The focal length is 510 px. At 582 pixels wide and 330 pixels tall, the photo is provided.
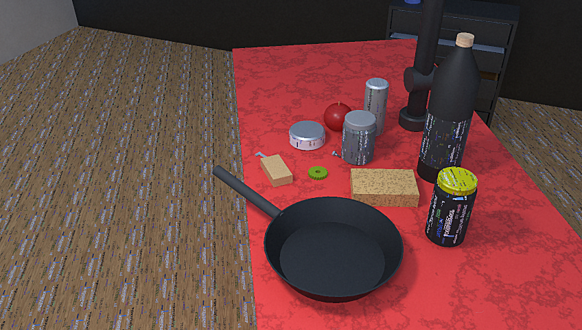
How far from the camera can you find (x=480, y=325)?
78.6 centimetres

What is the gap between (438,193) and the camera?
86.5cm

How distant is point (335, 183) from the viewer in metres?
1.073

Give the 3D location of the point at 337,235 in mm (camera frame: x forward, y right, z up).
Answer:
(941, 86, -131)

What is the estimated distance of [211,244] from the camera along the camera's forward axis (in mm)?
2175

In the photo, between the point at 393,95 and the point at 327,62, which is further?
the point at 327,62

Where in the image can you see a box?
(384, 187)

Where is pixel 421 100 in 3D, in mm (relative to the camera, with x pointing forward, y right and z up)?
(1197, 310, 152)

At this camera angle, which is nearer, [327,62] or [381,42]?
[327,62]

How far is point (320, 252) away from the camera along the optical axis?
90.6 cm

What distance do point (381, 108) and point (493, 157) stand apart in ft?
0.909

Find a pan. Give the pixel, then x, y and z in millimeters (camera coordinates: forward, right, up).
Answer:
(327, 244), at (923, 66, -145)

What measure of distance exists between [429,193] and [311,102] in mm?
449

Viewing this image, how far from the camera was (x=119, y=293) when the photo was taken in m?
1.964

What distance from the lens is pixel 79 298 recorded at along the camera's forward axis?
194.4 cm

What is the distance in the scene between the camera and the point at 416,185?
1.012 meters

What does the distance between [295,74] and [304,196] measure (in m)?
0.557

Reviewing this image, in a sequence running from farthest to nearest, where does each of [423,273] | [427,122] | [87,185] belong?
[87,185] → [427,122] → [423,273]

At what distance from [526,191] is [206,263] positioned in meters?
1.379

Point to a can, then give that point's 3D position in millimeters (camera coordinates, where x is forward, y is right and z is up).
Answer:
(307, 135), at (1158, 37, 67)
